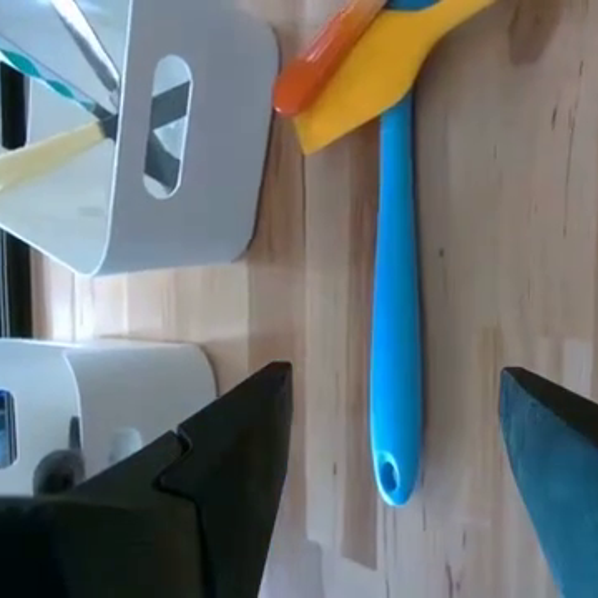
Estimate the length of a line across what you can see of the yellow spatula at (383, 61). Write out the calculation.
Real span ≈ 2.7 cm
Edge pixels: (360, 40), (409, 86)
Apparent span = √((409 − 360)² + (86 − 40)²) = 67 px
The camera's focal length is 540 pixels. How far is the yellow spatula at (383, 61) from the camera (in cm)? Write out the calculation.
Distance = focal length × real span ÷ apparent span = 540 × 2.7 ÷ 67 = 21.8 cm
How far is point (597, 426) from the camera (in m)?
0.077
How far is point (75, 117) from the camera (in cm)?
32.8
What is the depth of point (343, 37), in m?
0.206
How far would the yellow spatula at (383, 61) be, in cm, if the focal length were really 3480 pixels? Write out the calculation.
Distance = focal length × real span ÷ apparent span = 3480 × 2.7 ÷ 67 = 140.2 cm
